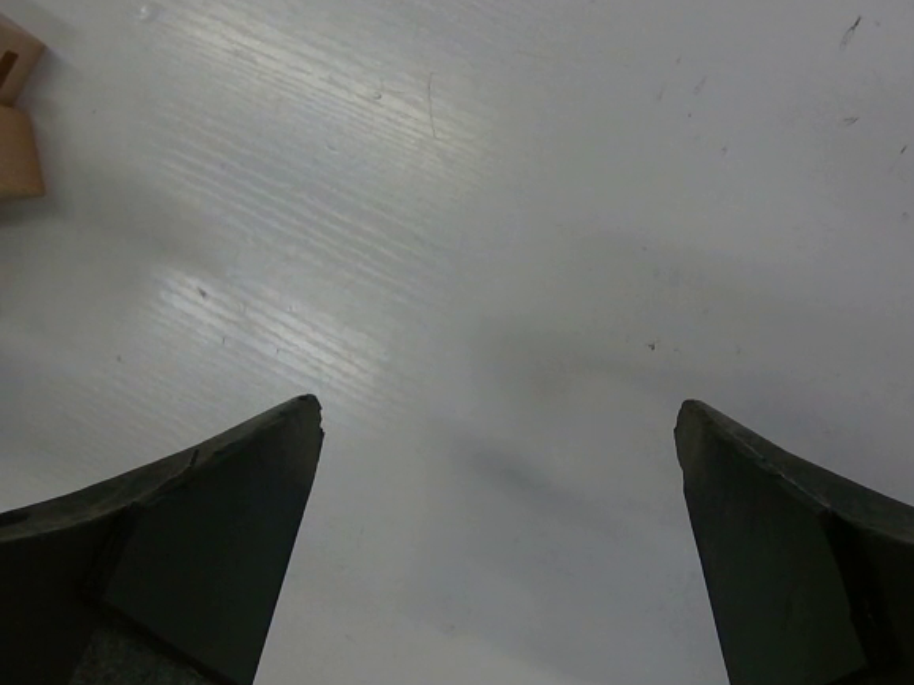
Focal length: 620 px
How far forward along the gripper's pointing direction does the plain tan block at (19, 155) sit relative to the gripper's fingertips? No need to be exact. About 105 millimeters
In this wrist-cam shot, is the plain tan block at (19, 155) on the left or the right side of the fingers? Left
